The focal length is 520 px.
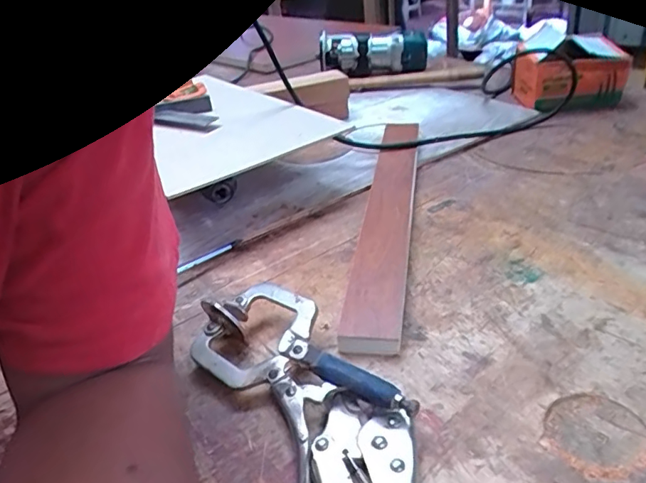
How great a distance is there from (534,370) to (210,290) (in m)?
0.285

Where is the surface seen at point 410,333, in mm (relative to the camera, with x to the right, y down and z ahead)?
(68, 72, 408)

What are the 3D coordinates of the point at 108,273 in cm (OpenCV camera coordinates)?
(-10.6, 1.6, 25.6)

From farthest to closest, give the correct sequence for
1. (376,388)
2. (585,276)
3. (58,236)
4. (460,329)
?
(585,276)
(460,329)
(376,388)
(58,236)

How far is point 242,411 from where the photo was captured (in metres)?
0.358

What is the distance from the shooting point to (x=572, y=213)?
527mm

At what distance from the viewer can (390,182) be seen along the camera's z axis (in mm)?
567

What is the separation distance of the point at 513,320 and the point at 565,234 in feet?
0.453

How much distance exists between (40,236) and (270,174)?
440 millimetres

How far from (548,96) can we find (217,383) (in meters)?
0.613

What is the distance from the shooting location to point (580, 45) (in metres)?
0.699

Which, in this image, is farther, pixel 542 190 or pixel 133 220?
pixel 542 190

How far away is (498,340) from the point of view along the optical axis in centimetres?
38.9

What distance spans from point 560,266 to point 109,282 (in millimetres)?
373

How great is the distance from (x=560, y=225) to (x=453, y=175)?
0.502 ft

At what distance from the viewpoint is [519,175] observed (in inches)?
23.47

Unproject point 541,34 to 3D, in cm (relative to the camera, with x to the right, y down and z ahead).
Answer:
(34.3, -32.5, 81.5)

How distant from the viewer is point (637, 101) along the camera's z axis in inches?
28.05

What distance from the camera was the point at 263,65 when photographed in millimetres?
1091

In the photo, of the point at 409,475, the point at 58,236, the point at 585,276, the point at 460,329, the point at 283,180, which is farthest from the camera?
the point at 283,180

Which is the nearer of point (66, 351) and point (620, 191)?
point (66, 351)

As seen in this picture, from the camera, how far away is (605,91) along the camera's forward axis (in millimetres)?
788

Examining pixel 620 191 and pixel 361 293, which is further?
pixel 620 191
